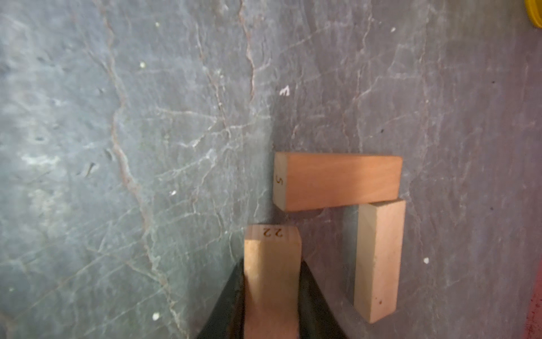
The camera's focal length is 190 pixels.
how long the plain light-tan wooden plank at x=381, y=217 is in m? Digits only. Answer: 0.076
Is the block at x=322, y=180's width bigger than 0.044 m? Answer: no
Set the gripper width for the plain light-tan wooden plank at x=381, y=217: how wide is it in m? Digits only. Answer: 0.029
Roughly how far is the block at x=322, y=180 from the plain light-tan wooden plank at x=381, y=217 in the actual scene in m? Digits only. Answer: 0.051
